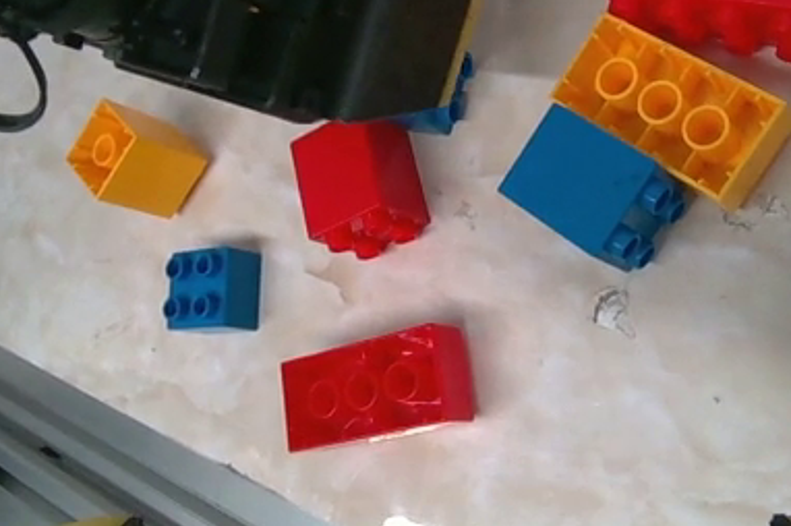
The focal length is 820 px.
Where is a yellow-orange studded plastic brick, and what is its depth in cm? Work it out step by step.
Pixel: (707, 125)
Endpoints: (585, 46), (769, 165)
Span in pixels = √((769 − 585)² + (165 − 46)²) = 219 px
Actual span ≈ 6.5 cm
Distance = focal length × actual span ÷ span in pixels = 820 × 6.5 ÷ 219 = 24.3 cm
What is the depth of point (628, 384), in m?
0.248
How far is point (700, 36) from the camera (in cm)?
24.5
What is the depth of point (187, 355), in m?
0.342
